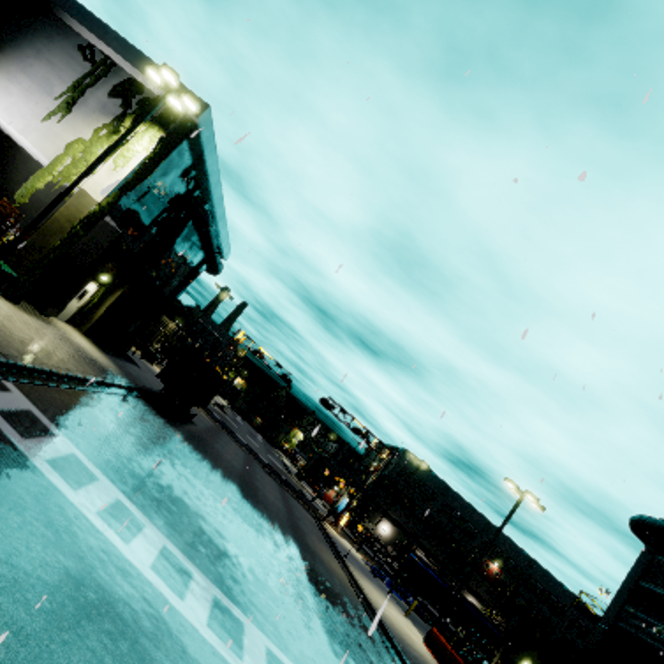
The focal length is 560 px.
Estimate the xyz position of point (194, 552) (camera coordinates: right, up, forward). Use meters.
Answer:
(-3.34, -5.03, 13.78)

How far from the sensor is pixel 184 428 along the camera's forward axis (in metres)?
32.2

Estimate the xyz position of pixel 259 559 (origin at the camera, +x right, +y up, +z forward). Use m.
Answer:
(-2.51, -7.08, 19.17)

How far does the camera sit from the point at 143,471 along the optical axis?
16.2 meters

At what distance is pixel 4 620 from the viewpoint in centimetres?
597

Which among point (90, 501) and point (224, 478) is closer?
point (90, 501)

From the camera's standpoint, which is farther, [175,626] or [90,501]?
[90,501]

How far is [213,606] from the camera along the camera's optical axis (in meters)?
11.8

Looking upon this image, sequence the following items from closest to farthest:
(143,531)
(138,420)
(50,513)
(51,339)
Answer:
(50,513) → (143,531) → (51,339) → (138,420)

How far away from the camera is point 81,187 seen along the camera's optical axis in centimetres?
2006

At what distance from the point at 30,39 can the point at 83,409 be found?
16327mm

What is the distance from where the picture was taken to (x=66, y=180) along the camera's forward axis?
67.1 ft

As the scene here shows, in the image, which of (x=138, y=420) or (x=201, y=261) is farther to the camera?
(x=201, y=261)

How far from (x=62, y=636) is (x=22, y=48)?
2332cm

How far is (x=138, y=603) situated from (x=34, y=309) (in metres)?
17.9

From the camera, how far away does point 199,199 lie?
101ft

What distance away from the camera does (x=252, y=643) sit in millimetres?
11905

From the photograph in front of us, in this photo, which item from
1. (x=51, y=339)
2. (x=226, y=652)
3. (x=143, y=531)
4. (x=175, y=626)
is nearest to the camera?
(x=175, y=626)

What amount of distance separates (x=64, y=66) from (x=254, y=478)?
29130 mm

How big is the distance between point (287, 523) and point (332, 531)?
19963mm

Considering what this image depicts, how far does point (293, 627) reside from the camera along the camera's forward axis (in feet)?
50.7

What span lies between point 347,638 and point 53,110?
22063mm

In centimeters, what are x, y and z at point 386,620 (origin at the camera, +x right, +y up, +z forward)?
(217, -1320, 2947)
